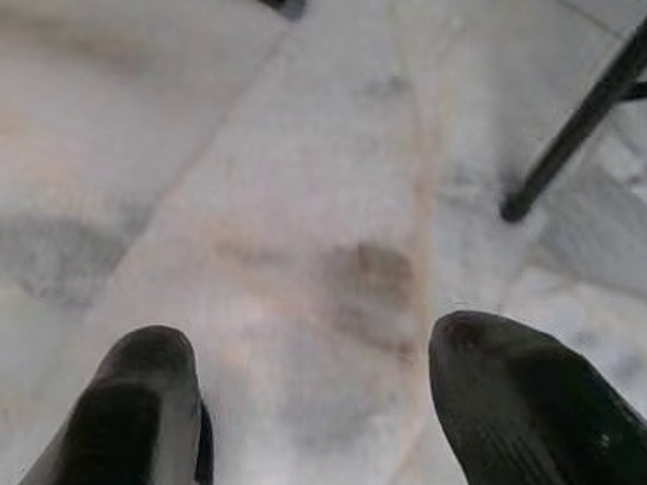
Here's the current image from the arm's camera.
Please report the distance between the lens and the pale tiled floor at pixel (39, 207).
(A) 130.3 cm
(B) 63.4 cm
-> (B)
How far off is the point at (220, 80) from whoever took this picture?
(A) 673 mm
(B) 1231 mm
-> (A)
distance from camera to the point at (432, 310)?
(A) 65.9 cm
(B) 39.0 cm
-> (A)
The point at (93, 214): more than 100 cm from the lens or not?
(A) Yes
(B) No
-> (B)
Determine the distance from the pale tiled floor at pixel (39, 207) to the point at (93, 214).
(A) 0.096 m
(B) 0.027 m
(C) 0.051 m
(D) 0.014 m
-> (C)
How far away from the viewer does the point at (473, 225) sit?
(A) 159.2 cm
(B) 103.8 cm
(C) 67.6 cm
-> (C)
